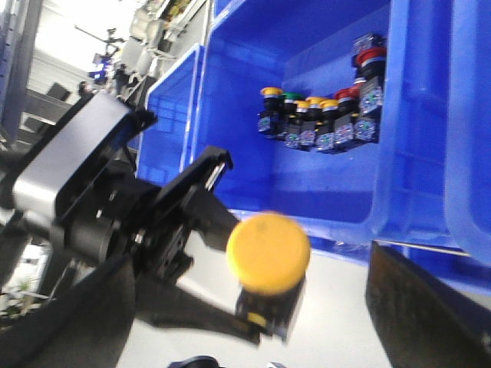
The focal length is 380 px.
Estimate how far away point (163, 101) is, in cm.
107.9
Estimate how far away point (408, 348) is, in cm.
9.2
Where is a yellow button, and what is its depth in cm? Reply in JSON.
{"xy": [268, 247], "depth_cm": 17.2}
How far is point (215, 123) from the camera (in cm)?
65.6
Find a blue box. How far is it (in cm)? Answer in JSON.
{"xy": [173, 96], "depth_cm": 103.2}
